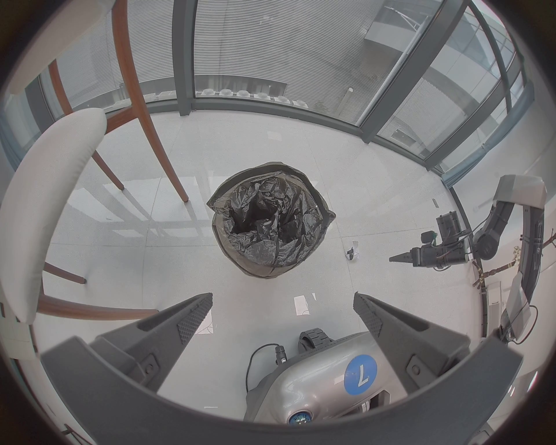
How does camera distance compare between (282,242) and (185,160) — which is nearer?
(282,242)

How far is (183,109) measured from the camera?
72.3cm

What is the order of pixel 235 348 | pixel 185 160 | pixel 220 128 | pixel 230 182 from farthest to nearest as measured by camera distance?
pixel 220 128 > pixel 185 160 > pixel 235 348 > pixel 230 182

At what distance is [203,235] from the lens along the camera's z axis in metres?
0.52

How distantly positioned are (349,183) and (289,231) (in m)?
0.67

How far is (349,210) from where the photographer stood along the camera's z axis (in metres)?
0.74

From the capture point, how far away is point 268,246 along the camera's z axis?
289mm

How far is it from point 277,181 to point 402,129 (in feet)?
5.72

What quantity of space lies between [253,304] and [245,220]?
30.0cm

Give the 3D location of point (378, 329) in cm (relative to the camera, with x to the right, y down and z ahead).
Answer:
(5.3, 5.6, 5.9)

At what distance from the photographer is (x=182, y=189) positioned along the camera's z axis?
476 mm

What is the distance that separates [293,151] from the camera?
2.701 ft

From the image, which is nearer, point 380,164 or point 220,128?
point 220,128

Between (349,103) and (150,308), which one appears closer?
(150,308)

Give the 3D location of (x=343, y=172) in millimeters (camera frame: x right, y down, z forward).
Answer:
(411, -311, 866)

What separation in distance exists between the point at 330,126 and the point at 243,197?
116.9 cm

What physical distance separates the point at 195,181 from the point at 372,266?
0.90 m

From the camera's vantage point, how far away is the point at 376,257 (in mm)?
670

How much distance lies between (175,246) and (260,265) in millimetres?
379

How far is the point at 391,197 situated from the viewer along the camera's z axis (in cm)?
92.2

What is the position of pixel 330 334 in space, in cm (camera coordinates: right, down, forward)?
(20.0, 42.6, 47.2)

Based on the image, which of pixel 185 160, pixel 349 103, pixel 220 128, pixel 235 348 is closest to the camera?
pixel 235 348

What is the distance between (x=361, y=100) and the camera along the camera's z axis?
914 millimetres
